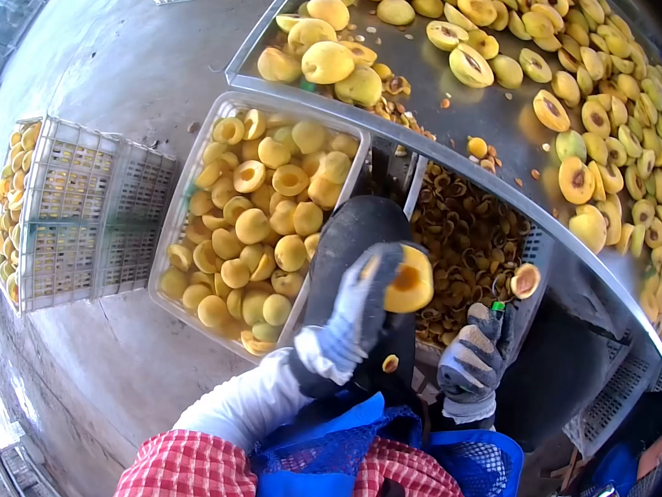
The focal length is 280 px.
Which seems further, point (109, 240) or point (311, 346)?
point (109, 240)

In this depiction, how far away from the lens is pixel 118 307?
0.888 metres

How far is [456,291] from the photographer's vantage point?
1.839 feet

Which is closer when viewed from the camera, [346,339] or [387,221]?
[346,339]

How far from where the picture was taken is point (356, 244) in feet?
1.247

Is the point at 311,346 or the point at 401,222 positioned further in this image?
the point at 401,222

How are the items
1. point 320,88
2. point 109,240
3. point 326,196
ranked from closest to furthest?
1. point 320,88
2. point 326,196
3. point 109,240

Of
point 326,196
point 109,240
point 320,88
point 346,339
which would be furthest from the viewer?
point 109,240

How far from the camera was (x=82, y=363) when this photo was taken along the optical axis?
0.936 meters

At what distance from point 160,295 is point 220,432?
17.80 inches

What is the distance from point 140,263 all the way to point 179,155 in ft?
1.322

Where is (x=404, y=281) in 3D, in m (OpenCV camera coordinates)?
(0.076, 0.034, 0.284)

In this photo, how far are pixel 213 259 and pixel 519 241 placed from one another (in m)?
0.714

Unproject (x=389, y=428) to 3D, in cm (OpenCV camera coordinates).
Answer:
(7.8, 21.6, 28.7)

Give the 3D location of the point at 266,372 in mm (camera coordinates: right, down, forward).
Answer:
(-69, 139, 288)

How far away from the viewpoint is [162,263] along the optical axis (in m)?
0.571

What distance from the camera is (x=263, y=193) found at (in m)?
0.577

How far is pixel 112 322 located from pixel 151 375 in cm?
28.8

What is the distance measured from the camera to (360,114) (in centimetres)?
32.9

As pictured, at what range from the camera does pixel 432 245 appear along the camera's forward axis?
1.957 feet

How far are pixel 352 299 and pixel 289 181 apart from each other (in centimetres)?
33.2

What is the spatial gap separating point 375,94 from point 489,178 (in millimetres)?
183

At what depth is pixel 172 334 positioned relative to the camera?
87.8cm
